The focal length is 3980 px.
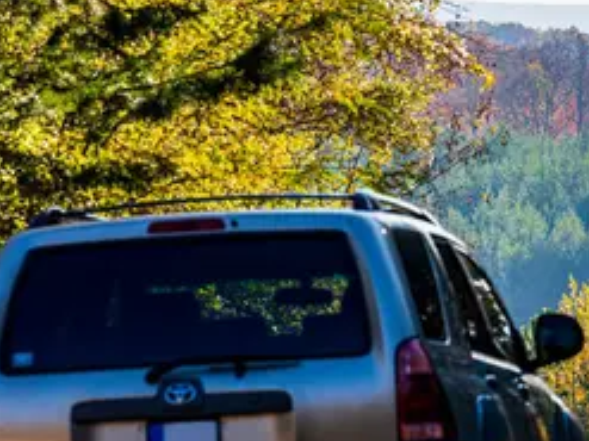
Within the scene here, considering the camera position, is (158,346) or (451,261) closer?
(158,346)

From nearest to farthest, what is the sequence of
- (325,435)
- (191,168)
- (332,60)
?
(325,435), (191,168), (332,60)

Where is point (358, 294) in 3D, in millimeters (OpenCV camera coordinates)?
(212, 243, 13077)

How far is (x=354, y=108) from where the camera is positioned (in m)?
47.3

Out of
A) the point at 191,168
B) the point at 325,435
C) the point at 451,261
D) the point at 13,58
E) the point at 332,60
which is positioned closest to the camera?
the point at 325,435

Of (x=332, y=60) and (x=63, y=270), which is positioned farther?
(x=332, y=60)

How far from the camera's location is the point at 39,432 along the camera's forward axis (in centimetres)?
1277

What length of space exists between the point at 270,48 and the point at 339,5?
1270cm

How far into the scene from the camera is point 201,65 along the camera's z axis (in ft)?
112

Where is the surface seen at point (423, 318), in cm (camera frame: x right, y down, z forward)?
(44, 34, 1369)

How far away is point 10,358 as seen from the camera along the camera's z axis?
13104 mm

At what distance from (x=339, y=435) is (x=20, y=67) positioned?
15883 millimetres

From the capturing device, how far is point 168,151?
37199 millimetres

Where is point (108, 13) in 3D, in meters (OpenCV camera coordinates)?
(-1.37, -1.53, 29.31)

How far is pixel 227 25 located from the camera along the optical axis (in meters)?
40.5

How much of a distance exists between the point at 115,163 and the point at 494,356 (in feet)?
43.9

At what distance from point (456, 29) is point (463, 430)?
134 ft

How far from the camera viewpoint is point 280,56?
31.7 metres

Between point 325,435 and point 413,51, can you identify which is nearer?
point 325,435

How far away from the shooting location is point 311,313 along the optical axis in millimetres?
13272

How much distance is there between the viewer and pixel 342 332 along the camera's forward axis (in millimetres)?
12980

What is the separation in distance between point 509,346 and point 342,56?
29.6 metres

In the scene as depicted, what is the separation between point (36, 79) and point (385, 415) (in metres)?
15.7
